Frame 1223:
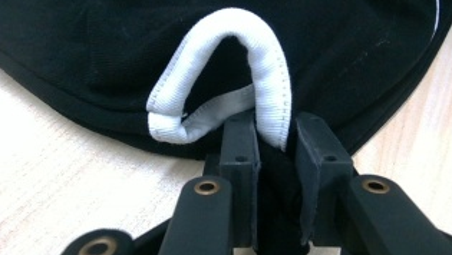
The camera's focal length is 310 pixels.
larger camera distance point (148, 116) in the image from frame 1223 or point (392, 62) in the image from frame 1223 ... point (392, 62) in the image from frame 1223
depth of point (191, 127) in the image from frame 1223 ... 4 inches
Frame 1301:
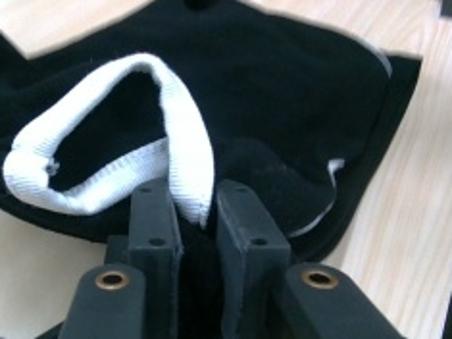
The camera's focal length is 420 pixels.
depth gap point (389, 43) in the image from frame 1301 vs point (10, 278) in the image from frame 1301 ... 8 inches
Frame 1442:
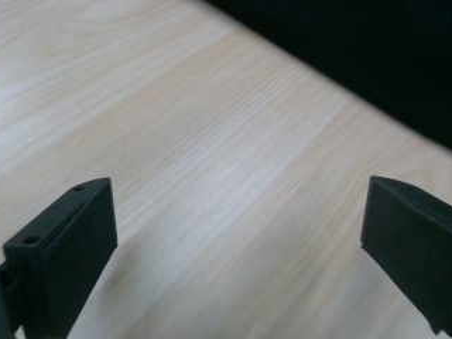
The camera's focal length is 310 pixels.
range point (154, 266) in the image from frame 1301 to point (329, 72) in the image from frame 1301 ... 11 inches
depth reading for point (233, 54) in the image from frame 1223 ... 5 inches
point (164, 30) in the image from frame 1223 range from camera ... 5 inches
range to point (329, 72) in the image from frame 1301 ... 13 inches
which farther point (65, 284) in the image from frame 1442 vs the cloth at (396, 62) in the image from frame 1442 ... the cloth at (396, 62) in the image from frame 1442
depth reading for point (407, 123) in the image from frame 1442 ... 6 inches
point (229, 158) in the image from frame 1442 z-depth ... 6 inches
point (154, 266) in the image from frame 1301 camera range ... 3 inches
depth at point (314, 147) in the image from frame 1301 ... 10 inches
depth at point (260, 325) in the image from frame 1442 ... 4 inches
